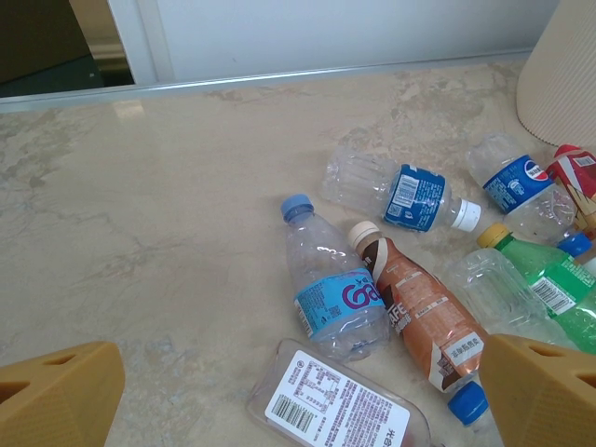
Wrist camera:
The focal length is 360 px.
Q1. Reading this image like a line of Arabic text, which would you reach first, the orange-brown bottle located at (x=443, y=337) or the green bottle located at (x=562, y=283)?
A1. the green bottle

Q2. If I pad the canvas so the green bottle located at (x=562, y=283) ends up centred, which side needs no padding, left or right?
A2. left

Q3. To slide the orange-brown bottle located at (x=443, y=337) horizontally in the image until it touches the blue-labelled bottle located at (x=338, y=302), which way does the orange-brown bottle located at (x=443, y=337) move, right or left?
A3. left

